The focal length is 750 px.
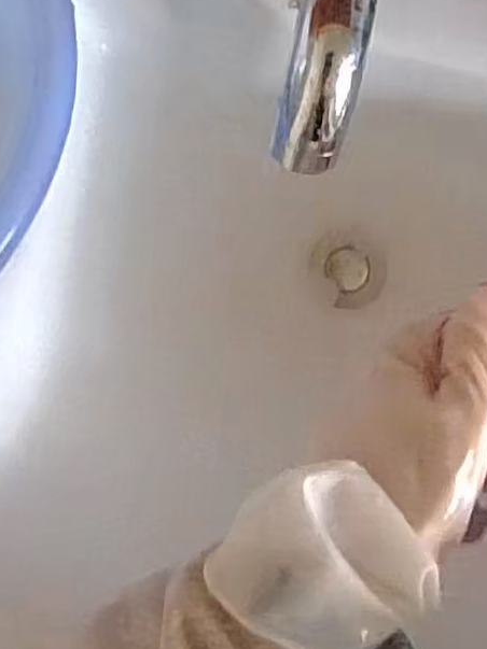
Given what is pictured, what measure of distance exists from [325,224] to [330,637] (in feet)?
1.157

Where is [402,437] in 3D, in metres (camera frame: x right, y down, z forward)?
(0.060, 0.042, 0.283)

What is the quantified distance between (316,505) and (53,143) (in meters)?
0.189

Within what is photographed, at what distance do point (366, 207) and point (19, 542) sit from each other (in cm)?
32.6

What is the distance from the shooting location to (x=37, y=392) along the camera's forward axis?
0.490 m

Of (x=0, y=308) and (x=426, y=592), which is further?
(x=0, y=308)

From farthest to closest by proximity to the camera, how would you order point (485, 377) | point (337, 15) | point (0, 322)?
point (0, 322) → point (485, 377) → point (337, 15)

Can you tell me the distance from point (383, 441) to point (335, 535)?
0.132 ft

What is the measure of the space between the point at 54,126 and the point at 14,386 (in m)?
0.205

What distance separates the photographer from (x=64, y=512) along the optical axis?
48.7 cm

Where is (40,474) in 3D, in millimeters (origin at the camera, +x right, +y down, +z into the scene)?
(-123, 90, 483)

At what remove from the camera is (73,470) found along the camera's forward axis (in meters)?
0.496

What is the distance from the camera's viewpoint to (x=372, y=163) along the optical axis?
1.805 feet

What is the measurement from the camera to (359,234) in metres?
0.572

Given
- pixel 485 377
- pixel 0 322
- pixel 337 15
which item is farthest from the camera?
pixel 0 322

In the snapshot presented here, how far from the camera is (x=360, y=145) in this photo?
54.5cm

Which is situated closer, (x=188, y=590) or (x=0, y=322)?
(x=188, y=590)

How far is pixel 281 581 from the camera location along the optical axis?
26.0 centimetres

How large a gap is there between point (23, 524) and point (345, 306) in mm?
271

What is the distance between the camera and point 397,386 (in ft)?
0.945

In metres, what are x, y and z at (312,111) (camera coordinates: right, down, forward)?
(0.026, -0.079, 0.273)

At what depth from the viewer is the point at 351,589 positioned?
10.49 inches
